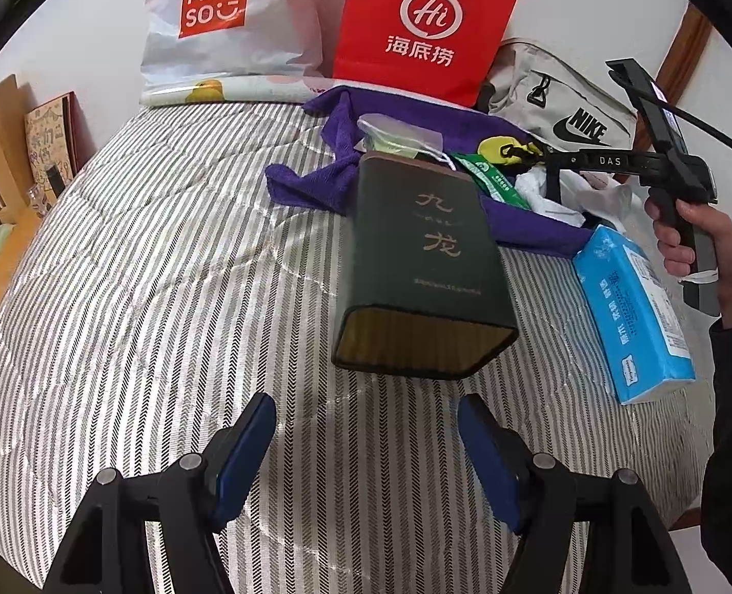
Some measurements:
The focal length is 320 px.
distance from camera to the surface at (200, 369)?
Looks like 14.7 cm.

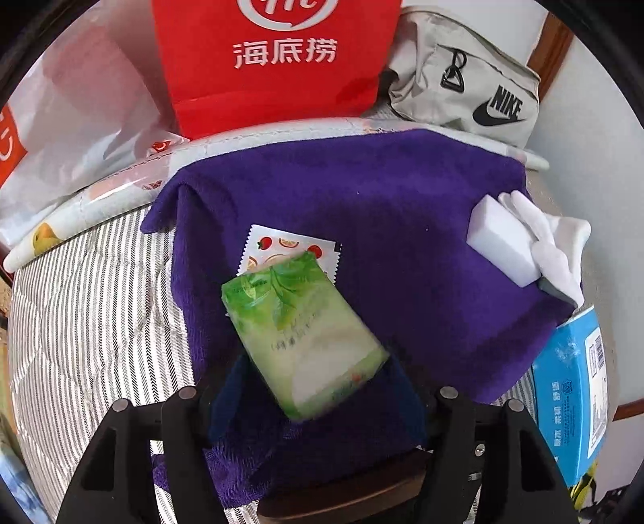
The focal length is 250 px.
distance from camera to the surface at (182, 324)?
Looks like 14.2 cm.

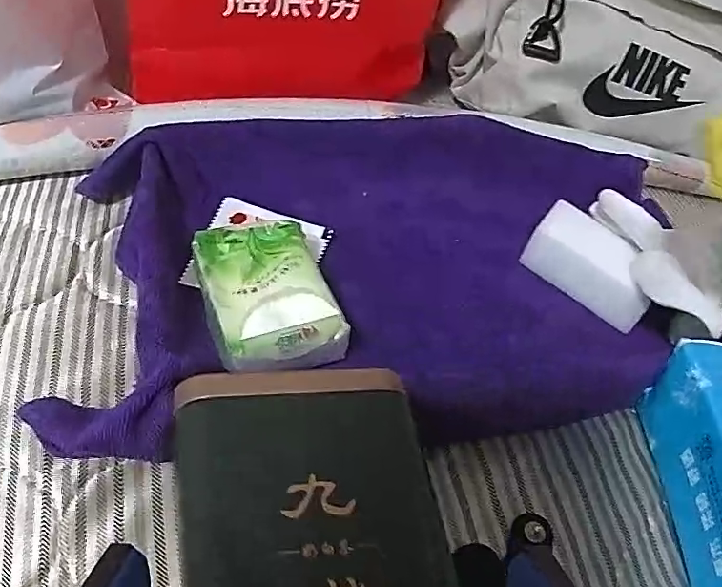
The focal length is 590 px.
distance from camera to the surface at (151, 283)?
Looks like 24.1 cm.

